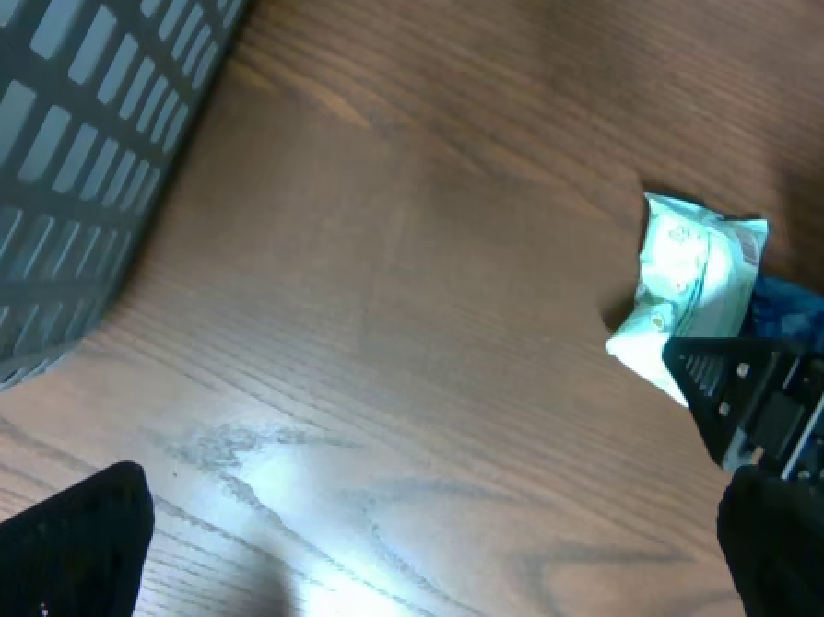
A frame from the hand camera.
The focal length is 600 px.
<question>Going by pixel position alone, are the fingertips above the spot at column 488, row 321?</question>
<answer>no</answer>
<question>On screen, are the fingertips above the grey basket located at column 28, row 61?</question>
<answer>no</answer>
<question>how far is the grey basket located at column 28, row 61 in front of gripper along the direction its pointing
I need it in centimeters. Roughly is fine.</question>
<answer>approx. 12 centimeters</answer>
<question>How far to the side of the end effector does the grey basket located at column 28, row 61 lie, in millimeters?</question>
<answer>119 millimeters to the left</answer>
